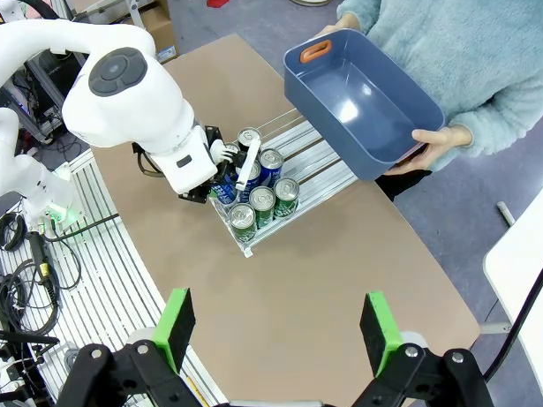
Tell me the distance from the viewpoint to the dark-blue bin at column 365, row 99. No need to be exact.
Estimated at 24 in.
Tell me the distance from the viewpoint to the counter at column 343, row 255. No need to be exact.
Estimated at 28 in.
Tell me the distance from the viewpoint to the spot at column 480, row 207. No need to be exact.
Estimated at 68 in.
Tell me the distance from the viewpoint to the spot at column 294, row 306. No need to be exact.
Estimated at 27 in.
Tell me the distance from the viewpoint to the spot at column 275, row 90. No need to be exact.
Estimated at 35 in.
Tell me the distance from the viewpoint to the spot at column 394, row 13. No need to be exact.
Estimated at 21 in.
